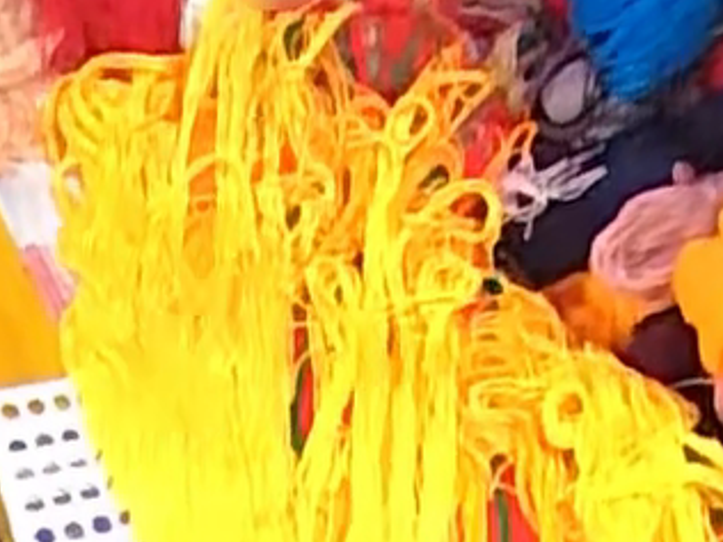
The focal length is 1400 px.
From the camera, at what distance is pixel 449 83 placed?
86.0 centimetres

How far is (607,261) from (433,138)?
145 millimetres

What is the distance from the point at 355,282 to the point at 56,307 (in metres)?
0.17

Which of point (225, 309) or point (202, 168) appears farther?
point (202, 168)

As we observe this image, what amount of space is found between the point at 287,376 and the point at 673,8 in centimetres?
28.9

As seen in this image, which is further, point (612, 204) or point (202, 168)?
point (202, 168)

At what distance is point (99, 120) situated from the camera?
93.3cm

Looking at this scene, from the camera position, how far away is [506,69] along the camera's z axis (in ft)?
2.96

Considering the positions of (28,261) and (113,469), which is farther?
(28,261)

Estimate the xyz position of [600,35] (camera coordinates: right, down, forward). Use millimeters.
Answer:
(132, -130, 777)

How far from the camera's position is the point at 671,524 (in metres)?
0.62

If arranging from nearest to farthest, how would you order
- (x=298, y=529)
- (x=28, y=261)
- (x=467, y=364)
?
(x=298, y=529), (x=467, y=364), (x=28, y=261)

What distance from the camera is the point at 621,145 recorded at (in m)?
0.80

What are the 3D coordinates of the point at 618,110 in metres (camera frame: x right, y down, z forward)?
(0.147, -0.091, 0.801)

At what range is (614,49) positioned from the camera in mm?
772

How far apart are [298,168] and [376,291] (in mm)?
140

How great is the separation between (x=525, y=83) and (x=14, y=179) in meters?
0.34

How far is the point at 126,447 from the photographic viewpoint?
0.70 metres

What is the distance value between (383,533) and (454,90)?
0.31m

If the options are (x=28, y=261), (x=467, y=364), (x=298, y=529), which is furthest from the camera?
(x=28, y=261)

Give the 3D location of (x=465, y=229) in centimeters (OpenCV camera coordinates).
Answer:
(6.0, -2.4, 80.7)

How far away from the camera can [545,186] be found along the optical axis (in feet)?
2.60

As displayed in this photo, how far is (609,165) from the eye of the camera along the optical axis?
785 mm
